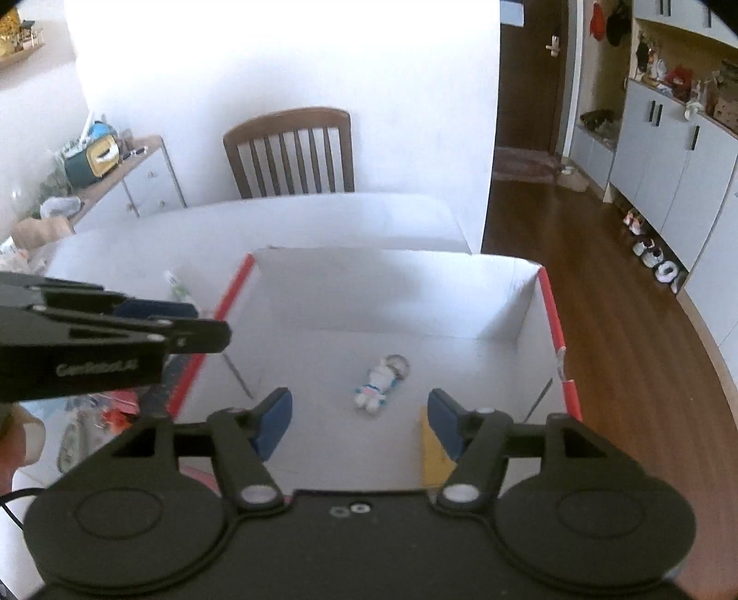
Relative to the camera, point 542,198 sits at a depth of 199.4 cm.
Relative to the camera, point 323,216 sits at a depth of 55.6 cm.
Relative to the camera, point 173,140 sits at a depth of 110.3 cm.
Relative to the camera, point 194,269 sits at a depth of 49.8 cm.
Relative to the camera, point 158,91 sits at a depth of 93.5 cm.
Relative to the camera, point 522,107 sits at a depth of 217.8 cm.
